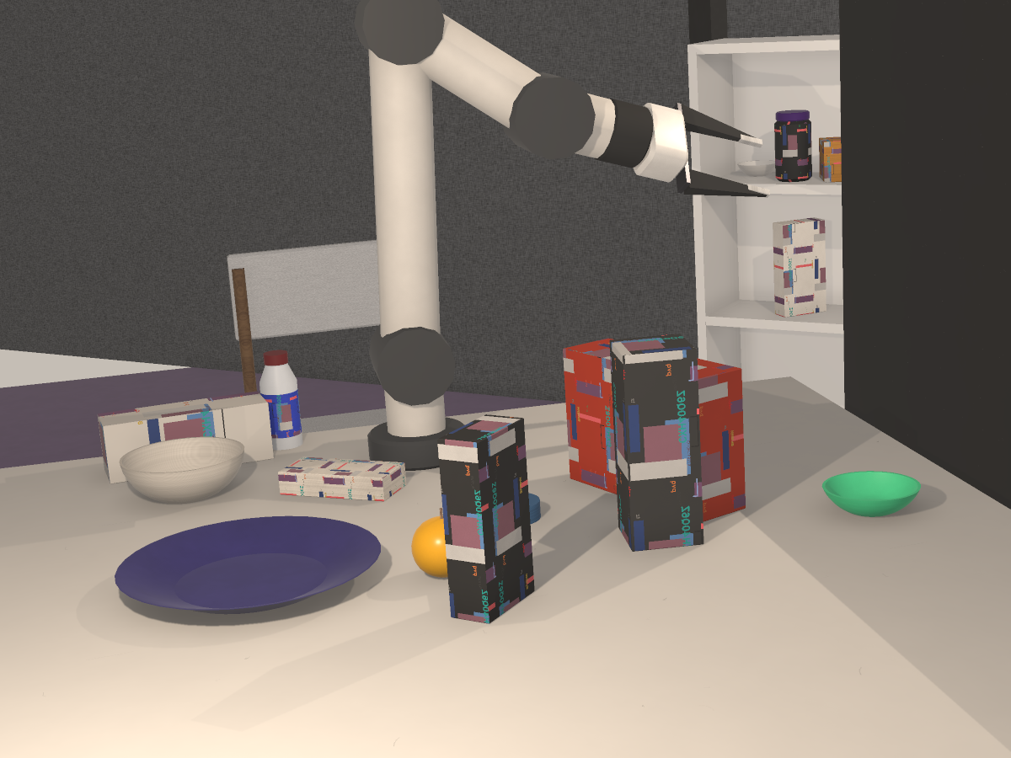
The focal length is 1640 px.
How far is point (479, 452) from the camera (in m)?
1.425
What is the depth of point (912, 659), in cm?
133.4
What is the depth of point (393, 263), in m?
1.891
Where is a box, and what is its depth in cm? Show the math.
Pixel: (342, 478)
Opposite edges: (278, 475), (405, 482)
Size in the image = √((405 - 278)² + (482 - 475)²) = 127 px
Physical size ≈ 14.4 cm
Depth = focal length × physical size / size in the image = 1640 × 14.4 / 127 = 186.0 cm
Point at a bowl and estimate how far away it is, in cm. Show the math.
Pixel: (871, 492)
Opposite edges: (826, 493), (917, 493)
Size in the image = 917 - 826 = 91 px
Physical size ≈ 9.0 cm
Depth = focal length × physical size / size in the image = 1640 × 9.0 / 91 = 162.2 cm
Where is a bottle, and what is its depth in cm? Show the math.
Pixel: (281, 400)
Opposite edges: (275, 350), (284, 449)
Size in the image = √((284 - 275)² + (449 - 350)²) = 99 px
Physical size ≈ 12.5 cm
Depth = focal length × physical size / size in the image = 1640 × 12.5 / 99 = 207.1 cm
